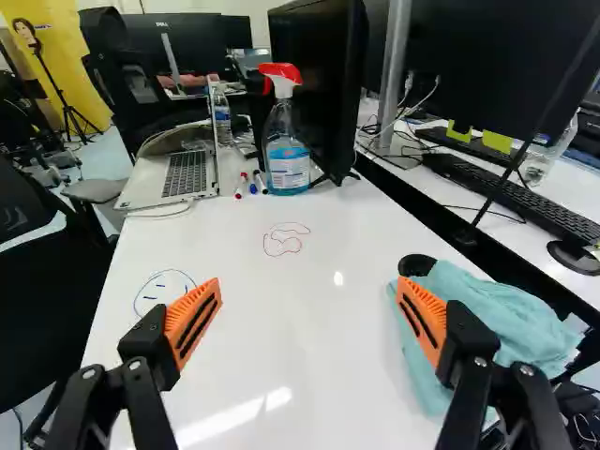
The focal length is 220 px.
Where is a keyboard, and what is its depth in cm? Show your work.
Pixel: (186, 172)
Endpoints: (167, 174), (205, 174)
Apparent span = 205 − 167 = 38 px
Physical span ≈ 10.9 cm
Depth = focal length × physical span ÷ apparent span = 220 × 10.9 ÷ 38 = 63.1 cm
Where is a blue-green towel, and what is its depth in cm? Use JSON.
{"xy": [534, 337], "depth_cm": 24.8}
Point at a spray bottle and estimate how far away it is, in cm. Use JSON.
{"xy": [286, 154], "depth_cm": 49.9}
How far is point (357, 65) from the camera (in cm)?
38.4
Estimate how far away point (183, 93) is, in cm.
169.8
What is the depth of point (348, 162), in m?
0.512
